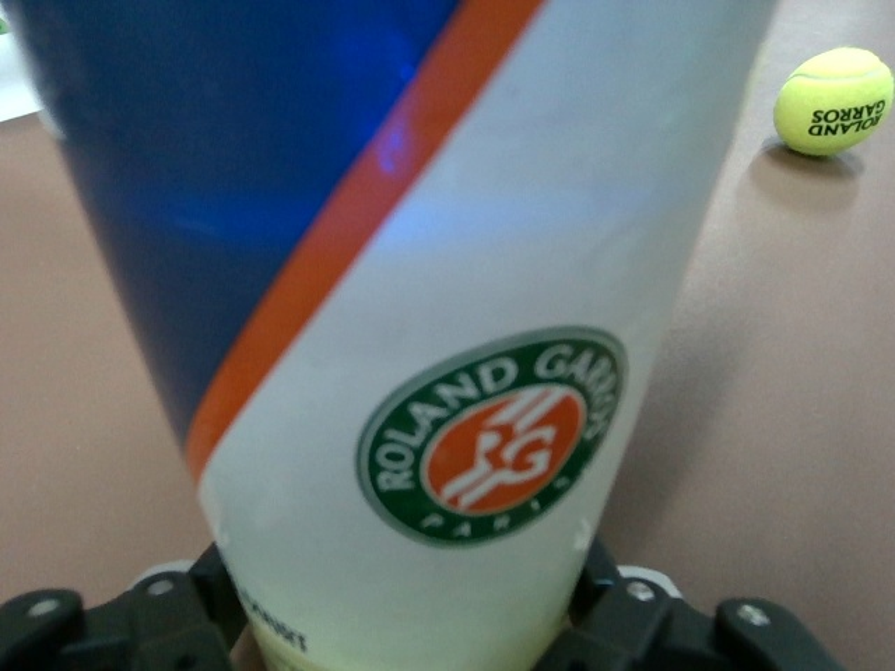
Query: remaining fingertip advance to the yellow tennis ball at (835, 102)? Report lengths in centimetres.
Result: 20.3
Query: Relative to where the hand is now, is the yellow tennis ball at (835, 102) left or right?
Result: right
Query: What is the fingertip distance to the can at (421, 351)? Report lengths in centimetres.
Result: 11.7
